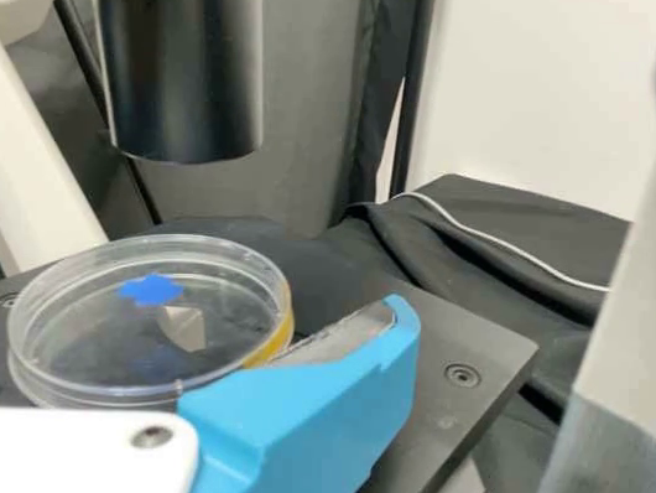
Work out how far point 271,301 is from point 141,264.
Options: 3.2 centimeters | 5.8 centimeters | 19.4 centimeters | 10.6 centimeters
5.8 centimeters
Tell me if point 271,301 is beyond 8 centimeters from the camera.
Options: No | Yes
Yes
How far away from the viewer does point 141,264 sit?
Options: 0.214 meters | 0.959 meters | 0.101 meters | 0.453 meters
0.214 meters
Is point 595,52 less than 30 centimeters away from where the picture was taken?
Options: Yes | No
No
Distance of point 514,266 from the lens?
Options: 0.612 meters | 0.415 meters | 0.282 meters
0.612 meters
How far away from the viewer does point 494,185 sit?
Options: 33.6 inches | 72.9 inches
33.6 inches
